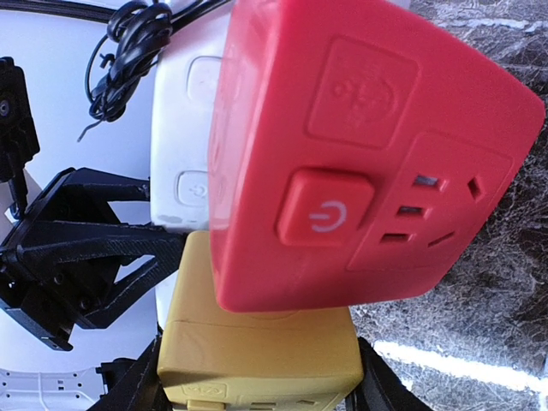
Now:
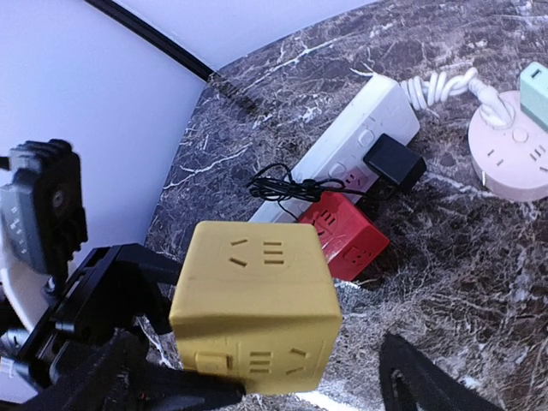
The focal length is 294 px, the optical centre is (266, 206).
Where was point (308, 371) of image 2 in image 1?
moved
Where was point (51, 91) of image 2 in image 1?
hidden
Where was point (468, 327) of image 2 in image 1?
out of view
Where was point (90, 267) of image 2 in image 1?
moved
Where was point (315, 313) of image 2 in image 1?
moved
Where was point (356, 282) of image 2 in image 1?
hidden
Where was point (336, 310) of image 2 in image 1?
moved
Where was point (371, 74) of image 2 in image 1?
out of view
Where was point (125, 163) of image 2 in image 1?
[122, 153]
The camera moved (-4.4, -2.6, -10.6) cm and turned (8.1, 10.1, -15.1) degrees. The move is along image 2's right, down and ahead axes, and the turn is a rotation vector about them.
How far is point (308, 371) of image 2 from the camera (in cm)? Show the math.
Same point in image 1: it moved, so can't triangulate
Estimated depth ≈ 10.3 cm
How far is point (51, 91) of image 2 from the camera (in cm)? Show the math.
Same point in image 1: hidden, so can't triangulate
Estimated depth ≈ 50.4 cm
